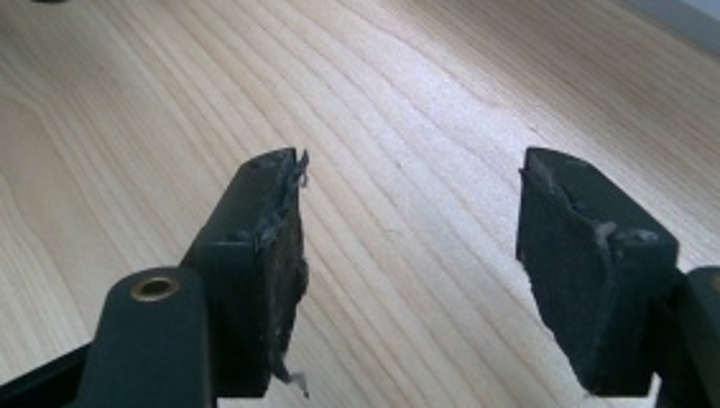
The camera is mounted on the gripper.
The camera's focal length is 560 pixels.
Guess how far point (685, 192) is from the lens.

about 145 millimeters

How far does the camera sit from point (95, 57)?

about 213 millimeters

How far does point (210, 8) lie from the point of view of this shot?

about 207 millimeters

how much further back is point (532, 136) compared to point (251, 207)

about 79 millimeters

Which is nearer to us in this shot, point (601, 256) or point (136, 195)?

point (601, 256)

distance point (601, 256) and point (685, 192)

about 93 millimeters

